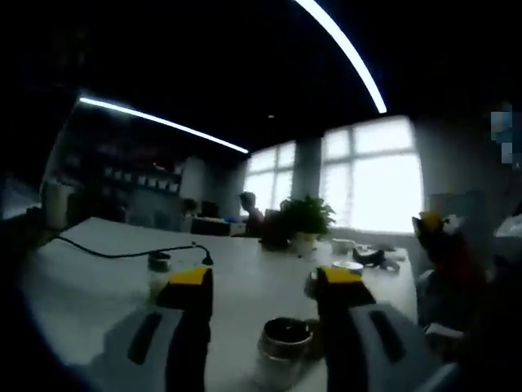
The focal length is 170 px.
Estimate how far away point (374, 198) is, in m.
2.191
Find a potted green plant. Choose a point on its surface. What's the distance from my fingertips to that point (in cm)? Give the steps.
Where the fingertips would meet: at (262, 260), depth ≈ 12.4 cm
Potted green plant: at (307, 216), depth ≈ 106.6 cm
Forward = object depth - fingertip depth = 106.6 - 12.4 = 94.2 cm
Right of the fingertips ≈ 26.5 cm
Down from the fingertips ≈ 9.1 cm
Total distance = √(forward² + right² + down²) = √(94.2² + 26.5² + 9.1²) = 98.3 cm
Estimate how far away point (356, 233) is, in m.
2.308
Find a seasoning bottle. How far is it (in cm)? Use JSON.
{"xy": [158, 259], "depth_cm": 22.8}
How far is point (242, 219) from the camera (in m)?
4.733
